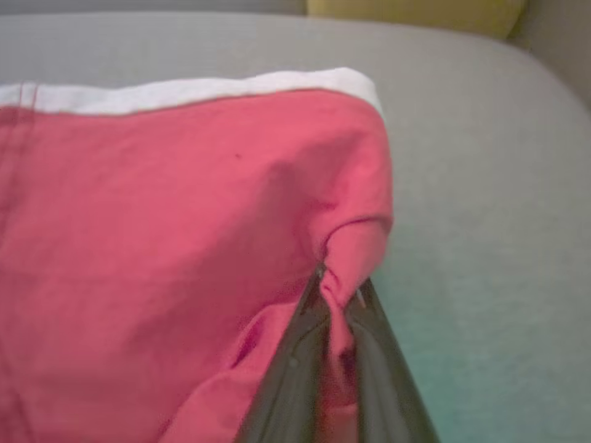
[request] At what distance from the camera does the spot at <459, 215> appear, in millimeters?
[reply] 185 mm.
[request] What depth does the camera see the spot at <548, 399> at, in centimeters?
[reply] 13 cm.
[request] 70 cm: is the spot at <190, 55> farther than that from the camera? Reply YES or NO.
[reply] NO.
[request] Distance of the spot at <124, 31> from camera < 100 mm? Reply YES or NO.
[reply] NO.
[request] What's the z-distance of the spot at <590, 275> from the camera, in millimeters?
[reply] 161 mm.
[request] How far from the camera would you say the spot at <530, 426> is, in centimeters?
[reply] 12 cm.
